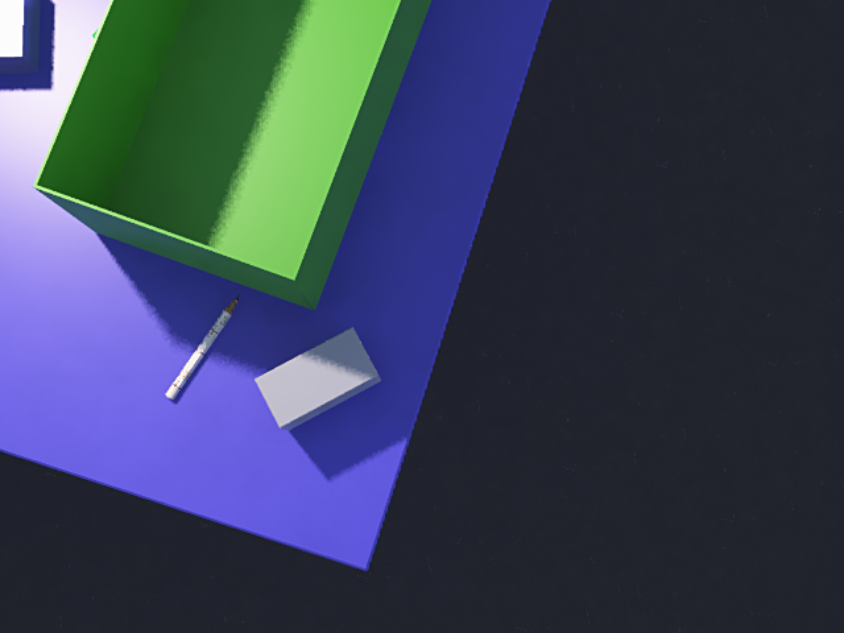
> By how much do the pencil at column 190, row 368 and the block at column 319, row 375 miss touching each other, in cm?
about 5.5 cm
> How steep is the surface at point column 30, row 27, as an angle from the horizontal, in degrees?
about 90°
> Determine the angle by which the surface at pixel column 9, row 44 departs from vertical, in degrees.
about 90°
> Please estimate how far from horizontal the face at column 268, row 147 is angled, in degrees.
about 0°
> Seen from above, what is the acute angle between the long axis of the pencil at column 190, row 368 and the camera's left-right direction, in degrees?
about 57°
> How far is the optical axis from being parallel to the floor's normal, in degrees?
about 8°
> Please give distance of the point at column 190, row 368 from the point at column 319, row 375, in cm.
about 12.2 cm
